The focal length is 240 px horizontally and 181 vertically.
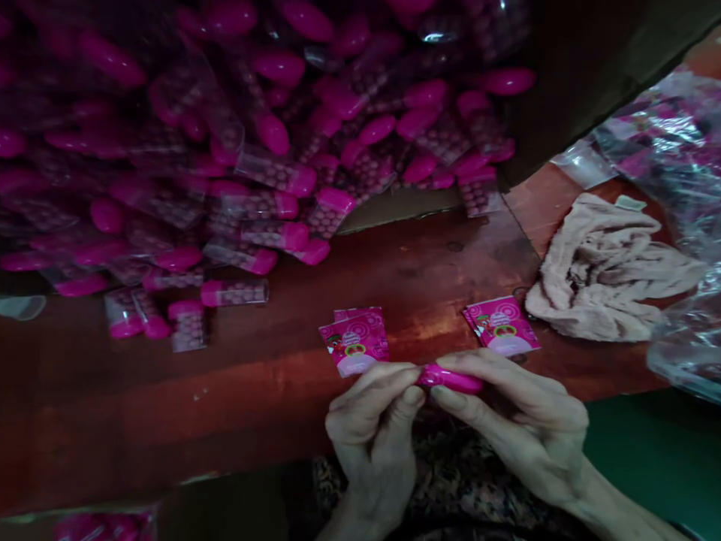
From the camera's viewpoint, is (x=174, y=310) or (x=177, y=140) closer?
(x=177, y=140)

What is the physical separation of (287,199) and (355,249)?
0.323ft

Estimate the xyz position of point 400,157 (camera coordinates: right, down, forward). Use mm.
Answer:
(42, -161, 251)

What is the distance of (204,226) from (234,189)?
0.063 metres

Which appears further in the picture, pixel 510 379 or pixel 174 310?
pixel 174 310

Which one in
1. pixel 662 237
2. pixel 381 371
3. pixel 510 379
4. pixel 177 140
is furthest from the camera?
pixel 662 237

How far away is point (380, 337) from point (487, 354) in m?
0.108

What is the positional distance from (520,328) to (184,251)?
13.67 inches

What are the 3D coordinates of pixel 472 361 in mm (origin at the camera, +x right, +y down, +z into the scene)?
(70, 76, 149)

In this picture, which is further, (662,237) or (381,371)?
(662,237)

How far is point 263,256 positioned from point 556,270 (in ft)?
0.991

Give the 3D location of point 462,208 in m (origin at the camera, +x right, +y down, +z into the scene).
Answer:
(0.114, -0.093, 0.263)

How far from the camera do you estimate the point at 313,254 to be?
25.6cm

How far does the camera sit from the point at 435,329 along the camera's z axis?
242mm

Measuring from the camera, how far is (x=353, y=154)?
9.45 inches

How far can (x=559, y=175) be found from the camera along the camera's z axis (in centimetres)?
26.4

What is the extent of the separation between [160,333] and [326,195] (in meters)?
0.255

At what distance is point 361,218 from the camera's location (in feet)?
0.892

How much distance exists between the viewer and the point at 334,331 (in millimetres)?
247

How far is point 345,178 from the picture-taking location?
0.275 metres

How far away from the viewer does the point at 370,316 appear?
0.817ft

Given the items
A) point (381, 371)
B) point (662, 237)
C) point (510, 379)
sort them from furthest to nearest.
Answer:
1. point (662, 237)
2. point (381, 371)
3. point (510, 379)

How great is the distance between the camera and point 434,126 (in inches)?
8.79
